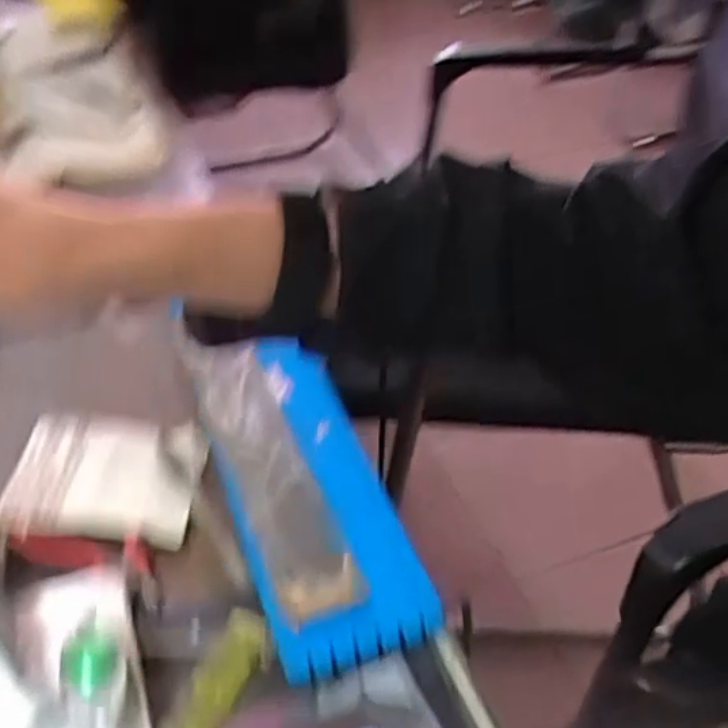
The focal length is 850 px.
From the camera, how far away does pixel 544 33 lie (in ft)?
7.243

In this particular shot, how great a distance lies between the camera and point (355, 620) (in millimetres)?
407

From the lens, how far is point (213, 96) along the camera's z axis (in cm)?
177.7

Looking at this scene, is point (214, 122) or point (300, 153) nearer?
point (214, 122)

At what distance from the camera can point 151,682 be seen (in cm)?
39.9

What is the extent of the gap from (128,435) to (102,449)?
0.017 m

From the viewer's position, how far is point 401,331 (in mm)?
420

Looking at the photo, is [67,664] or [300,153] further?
[300,153]

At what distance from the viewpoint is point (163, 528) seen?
1.553ft

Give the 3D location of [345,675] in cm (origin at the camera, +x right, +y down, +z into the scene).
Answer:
(-0.9, 14.9, 39.8)

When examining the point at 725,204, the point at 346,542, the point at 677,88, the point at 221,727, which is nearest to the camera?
the point at 725,204

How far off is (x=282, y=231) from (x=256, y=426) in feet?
0.522

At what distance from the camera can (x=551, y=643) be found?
1095mm

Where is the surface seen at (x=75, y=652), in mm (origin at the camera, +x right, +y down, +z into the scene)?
(-124, 124, 365)

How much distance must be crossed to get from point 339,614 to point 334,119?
5.644ft

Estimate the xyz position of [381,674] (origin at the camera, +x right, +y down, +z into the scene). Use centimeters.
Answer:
(0.8, 14.9, 39.9)

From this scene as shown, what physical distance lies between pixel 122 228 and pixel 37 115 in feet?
2.054

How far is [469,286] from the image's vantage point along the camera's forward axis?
0.397m

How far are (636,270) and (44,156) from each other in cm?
65.0

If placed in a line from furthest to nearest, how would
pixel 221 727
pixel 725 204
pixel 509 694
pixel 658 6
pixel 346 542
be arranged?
1. pixel 658 6
2. pixel 509 694
3. pixel 346 542
4. pixel 221 727
5. pixel 725 204

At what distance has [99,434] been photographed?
50.2 centimetres

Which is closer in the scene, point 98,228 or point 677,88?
point 98,228

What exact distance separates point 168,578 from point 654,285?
0.953 feet
